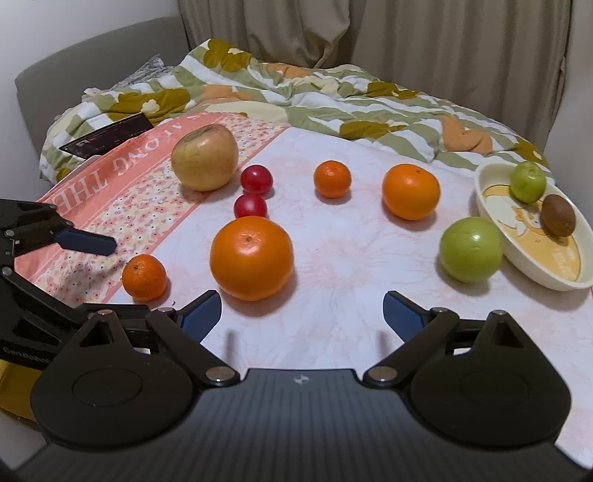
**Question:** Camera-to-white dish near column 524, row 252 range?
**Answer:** 17.7 cm

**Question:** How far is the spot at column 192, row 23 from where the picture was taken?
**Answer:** 123.3 cm

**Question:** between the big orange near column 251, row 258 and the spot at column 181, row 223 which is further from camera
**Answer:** the spot at column 181, row 223

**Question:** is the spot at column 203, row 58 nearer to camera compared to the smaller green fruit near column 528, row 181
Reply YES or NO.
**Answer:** NO

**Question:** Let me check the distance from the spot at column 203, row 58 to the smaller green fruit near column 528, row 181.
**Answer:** 123.4 cm

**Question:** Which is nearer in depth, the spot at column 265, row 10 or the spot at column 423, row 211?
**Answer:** the spot at column 423, row 211

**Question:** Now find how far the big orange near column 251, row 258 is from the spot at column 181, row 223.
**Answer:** 11.9 cm

